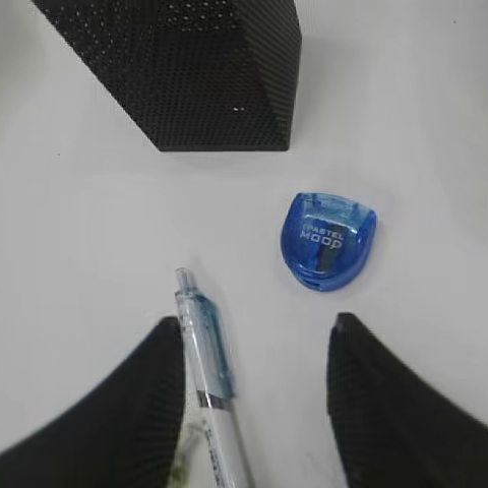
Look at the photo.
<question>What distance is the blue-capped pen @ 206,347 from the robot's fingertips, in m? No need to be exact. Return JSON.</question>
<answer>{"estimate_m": 0.10}</answer>
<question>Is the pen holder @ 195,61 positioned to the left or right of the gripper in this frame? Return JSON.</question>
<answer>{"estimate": "left"}</answer>
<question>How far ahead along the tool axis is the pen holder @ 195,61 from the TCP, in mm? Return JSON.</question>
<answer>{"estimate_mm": 103}</answer>
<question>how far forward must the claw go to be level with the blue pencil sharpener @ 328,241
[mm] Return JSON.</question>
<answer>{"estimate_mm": 86}</answer>
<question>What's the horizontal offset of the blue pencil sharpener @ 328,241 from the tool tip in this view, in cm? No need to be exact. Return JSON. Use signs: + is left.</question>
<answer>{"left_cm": -3}</answer>
